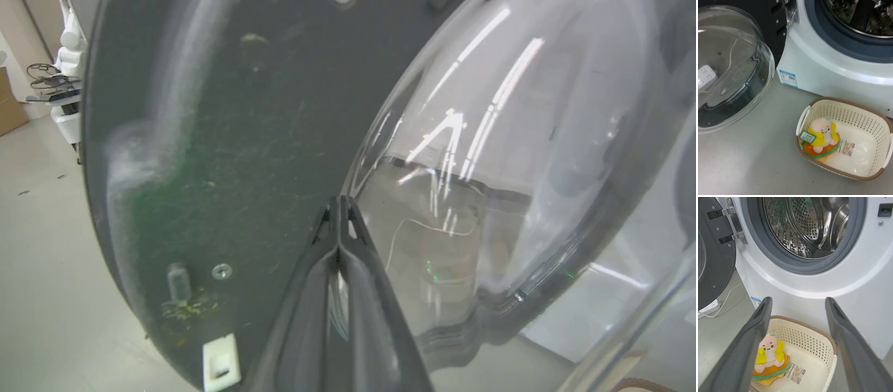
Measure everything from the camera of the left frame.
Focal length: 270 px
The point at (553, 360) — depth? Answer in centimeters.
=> 51.4 cm
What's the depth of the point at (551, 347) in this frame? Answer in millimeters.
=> 519 mm
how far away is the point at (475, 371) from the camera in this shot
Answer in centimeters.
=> 52.6 cm
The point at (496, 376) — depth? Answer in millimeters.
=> 512 mm
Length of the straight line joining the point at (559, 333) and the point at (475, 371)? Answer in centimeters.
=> 18.3 cm
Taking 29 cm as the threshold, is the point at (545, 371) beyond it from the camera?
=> yes
